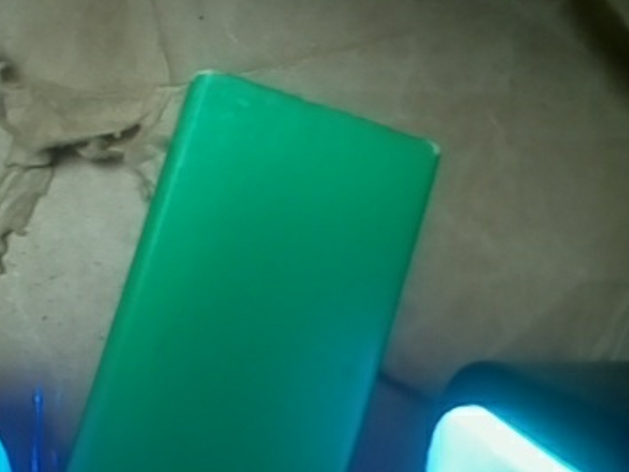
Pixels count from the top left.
* **the point at (605, 255) range from camera:** 8.9 centimeters
* **spatial distance the point at (405, 145) to the point at (453, 2):** 3.6 centimeters
* **lens-to-point at (343, 228) distance:** 6.4 centimeters
